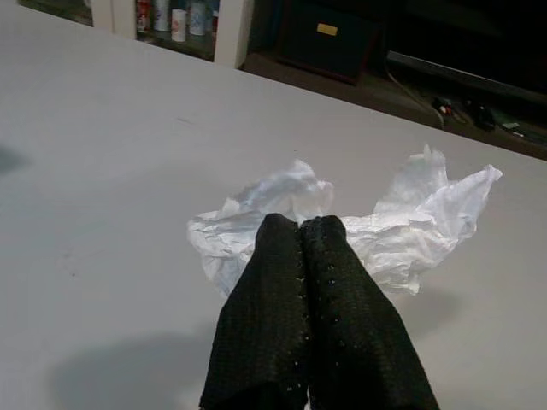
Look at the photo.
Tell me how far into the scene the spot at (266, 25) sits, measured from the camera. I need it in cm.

Roughly 101.1 cm

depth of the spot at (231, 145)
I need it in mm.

Roughly 360 mm

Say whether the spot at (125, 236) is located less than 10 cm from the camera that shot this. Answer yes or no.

No

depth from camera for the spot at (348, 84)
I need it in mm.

Roughly 944 mm

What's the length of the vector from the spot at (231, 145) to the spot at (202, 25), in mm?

Roughly 809 mm

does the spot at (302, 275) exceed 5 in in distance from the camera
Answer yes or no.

No

